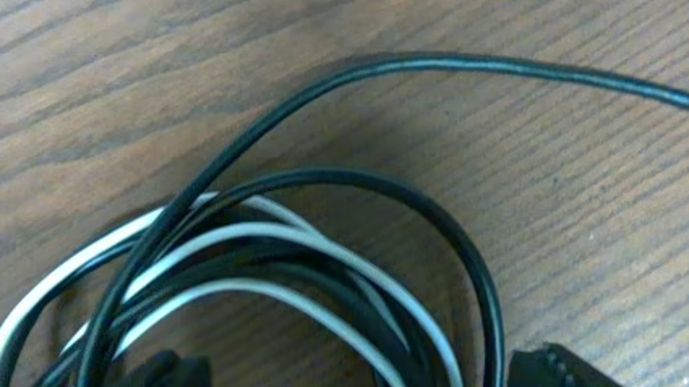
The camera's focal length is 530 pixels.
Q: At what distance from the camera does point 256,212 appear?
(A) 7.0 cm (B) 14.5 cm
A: (B)
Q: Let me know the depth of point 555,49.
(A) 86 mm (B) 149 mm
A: (B)
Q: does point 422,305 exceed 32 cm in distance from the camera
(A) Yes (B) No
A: (B)
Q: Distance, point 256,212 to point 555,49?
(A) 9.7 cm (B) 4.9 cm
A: (A)
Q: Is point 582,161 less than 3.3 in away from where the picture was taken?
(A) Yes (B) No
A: (B)
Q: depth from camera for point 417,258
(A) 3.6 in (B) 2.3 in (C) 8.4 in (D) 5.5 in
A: (D)
